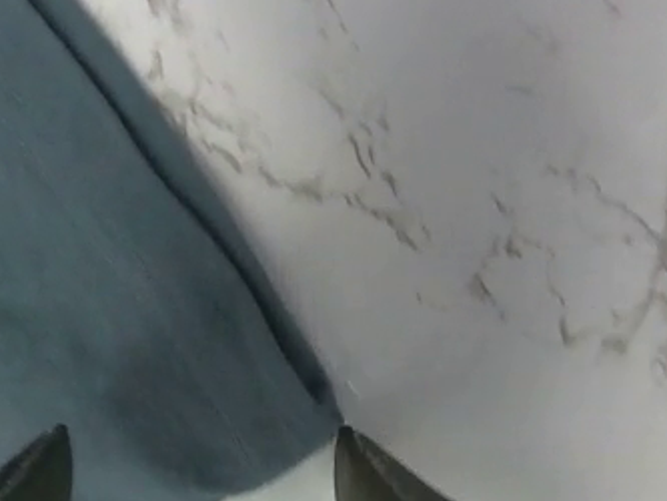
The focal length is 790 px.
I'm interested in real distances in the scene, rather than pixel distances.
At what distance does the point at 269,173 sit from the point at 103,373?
57mm

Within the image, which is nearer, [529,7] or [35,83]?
[529,7]

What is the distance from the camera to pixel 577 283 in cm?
13.6

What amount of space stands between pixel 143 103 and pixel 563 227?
0.079 m

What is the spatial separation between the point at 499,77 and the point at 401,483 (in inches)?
2.62

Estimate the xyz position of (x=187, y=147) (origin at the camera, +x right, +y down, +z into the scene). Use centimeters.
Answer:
(-2.8, -1.9, 15.0)

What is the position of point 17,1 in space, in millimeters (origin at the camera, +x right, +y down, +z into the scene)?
(-62, -49, 152)

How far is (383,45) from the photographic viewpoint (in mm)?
138

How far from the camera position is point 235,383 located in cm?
15.4

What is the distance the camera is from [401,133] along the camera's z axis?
139 millimetres

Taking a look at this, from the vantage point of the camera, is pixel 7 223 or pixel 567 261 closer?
pixel 567 261

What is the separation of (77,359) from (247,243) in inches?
1.90

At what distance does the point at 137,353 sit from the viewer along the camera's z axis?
15.9 cm

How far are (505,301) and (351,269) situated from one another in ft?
0.089

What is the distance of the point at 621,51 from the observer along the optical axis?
130 millimetres

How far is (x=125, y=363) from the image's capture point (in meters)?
0.160

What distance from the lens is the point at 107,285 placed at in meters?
0.158

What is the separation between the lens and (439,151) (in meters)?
0.138

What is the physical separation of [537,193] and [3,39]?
0.106 meters

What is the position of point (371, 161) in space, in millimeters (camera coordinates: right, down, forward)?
(6, -15, 141)
